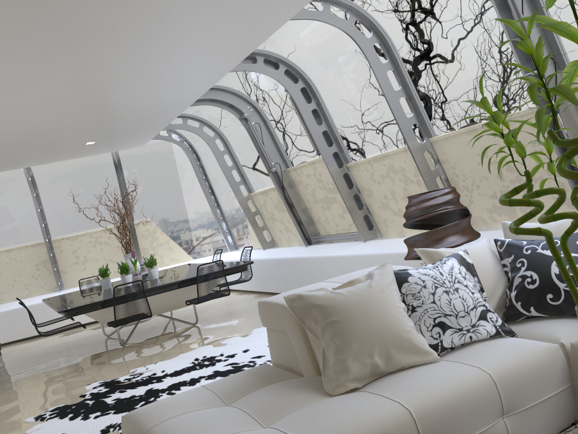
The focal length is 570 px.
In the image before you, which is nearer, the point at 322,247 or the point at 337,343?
the point at 337,343

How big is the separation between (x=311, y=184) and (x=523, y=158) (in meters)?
6.44

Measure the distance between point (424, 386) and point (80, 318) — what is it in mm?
9338

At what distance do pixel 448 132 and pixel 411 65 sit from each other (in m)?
0.74

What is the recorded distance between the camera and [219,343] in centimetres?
655

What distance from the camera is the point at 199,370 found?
544 centimetres

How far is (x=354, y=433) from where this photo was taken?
7.16ft

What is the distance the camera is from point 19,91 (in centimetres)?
514

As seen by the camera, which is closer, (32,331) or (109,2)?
(109,2)

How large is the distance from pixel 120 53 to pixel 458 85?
3008 mm

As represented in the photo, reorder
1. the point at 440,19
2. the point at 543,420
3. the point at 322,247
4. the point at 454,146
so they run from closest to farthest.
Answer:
the point at 543,420 < the point at 440,19 < the point at 454,146 < the point at 322,247

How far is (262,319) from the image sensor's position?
342cm

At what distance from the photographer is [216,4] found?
410 centimetres

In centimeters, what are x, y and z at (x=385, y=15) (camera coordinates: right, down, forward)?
(92, -192, 541)

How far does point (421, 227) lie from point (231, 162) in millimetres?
5389

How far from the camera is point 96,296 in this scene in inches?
290

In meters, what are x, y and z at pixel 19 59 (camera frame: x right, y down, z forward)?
(-2.07, -1.21, 4.34)

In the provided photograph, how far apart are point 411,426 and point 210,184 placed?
9345 mm

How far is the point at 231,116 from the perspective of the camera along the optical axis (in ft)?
29.5

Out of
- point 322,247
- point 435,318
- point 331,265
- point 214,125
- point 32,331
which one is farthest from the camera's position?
point 32,331

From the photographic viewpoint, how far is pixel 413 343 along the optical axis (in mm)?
2698

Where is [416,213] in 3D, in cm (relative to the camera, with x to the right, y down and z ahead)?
(108, -3, 480)

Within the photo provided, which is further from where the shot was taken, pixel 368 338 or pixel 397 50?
pixel 397 50
